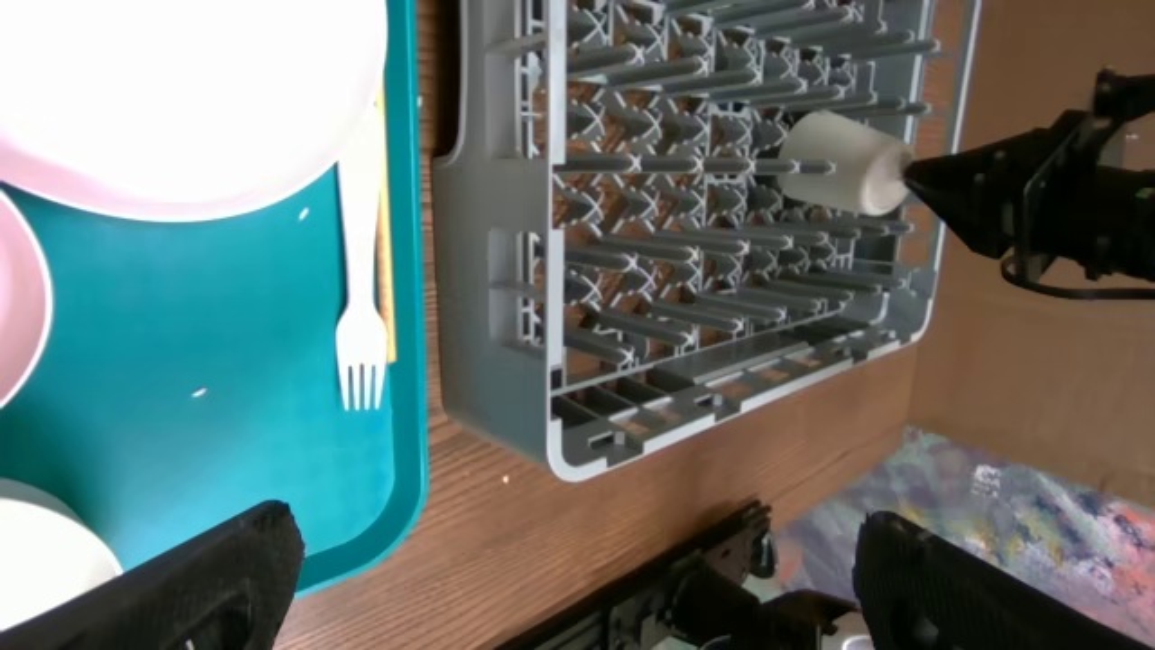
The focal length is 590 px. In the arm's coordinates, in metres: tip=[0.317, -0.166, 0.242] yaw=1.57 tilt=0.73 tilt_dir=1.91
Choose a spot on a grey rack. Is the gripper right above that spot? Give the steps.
Grey rack: pixel (659, 295)
Going straight down, the gripper lands at: (243, 301)
Offset right in the picture ≈ 0.279 m
Offset up in the picture ≈ -0.026 m
Picture right, in the arm's axes = (cos(yaw), sin(yaw)) = (cos(1.57), sin(1.57)) = (0.001, 1.000)
Picture up, in the arm's axes = (-sin(yaw), cos(yaw)) = (-1.000, 0.001)
Move = offset right × picture right + offset up × picture up = 0.279 × (0.001, 1.000) + (-0.026) × (-1.000, 0.001) = (0.026, 0.279) m
Target = tip + move = (0.317, -0.166) + (0.026, 0.279) = (0.343, 0.113) m
Distance to move = √(0.026² + 0.279²) = 0.280 m
Lined up (within 0.02 m)? 0.280 ≥ 0.02, so no
